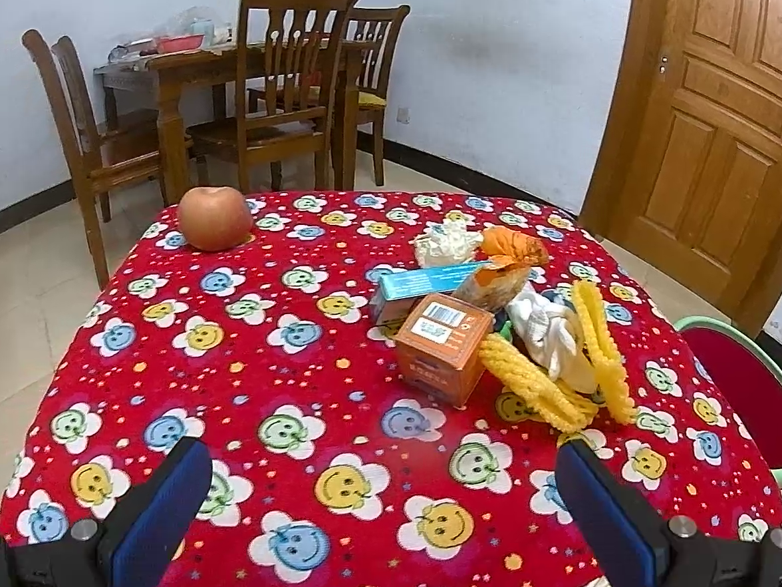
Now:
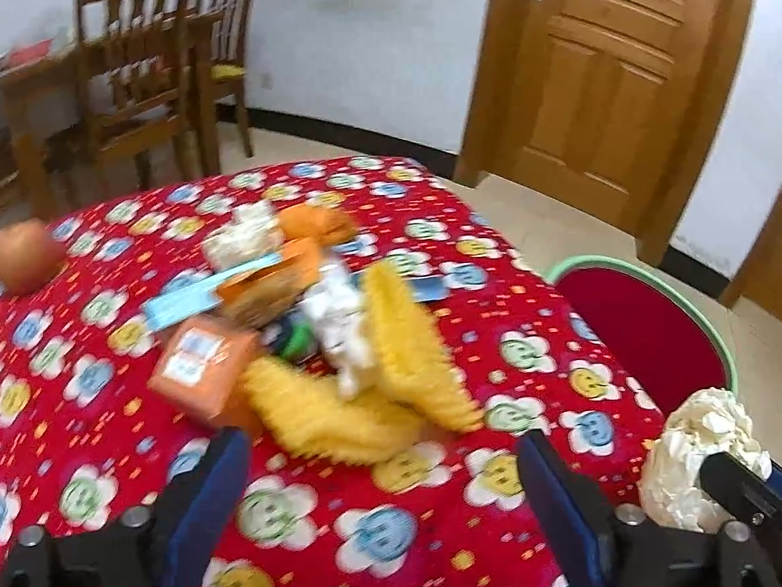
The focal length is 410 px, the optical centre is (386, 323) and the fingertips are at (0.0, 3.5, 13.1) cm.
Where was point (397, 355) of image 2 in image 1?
[601, 347]
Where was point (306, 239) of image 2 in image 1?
[508, 256]
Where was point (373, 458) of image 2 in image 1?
[564, 428]
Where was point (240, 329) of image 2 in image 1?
[479, 309]
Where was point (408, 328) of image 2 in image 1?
[606, 330]
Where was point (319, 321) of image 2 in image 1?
[528, 318]
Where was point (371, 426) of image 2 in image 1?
[567, 403]
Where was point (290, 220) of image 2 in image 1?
[494, 239]
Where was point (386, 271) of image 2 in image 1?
[589, 287]
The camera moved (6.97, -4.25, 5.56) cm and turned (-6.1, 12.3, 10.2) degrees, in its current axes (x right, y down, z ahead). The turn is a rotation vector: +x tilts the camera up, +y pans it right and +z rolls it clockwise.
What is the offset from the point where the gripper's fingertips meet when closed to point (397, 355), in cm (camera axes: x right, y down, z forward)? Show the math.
Same point in image 1: (601, 347)
Lens distortion: too large to triangulate
Depth by eye ≈ 17.7 cm
Right of the camera = (x - centre x) · depth / focal length = (397 - 386) · 17.7 / 410 = 0.5 cm
Down from the camera = (y - centre y) · depth / focal length = (355 - 323) · 17.7 / 410 = 1.4 cm
From the fingertips = (right, down, depth) - fingertips = (0.5, 1.4, 17.7) - (0.0, 3.5, 13.1) = (0.5, -2.1, 4.6) cm
Would the fingertips close on that exact spot? no
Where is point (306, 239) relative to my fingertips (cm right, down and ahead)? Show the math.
Same point in image 1: (508, 256)
Lens distortion: too large to triangulate
Depth by eye ≈ 27.0 cm
Right of the camera ≈ -5.4 cm
Down from the camera ≈ -5.7 cm
From the fingertips = (right, down, depth) - fingertips = (-5.4, -5.7, 27.0) - (0.0, 3.5, 13.1) = (-5.4, -9.2, 13.9) cm
Would the fingertips close on that exact spot? no
